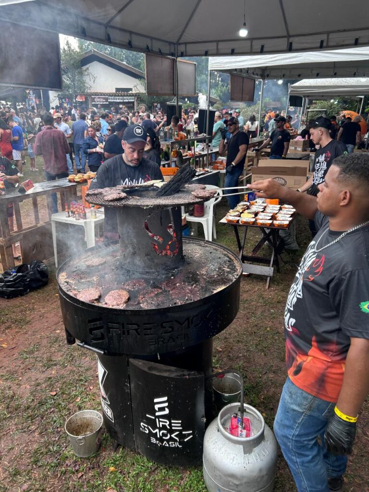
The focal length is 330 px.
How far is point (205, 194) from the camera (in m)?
2.461
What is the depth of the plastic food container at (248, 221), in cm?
527.7
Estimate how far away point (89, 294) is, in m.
2.262
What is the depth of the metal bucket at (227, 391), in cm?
305.1
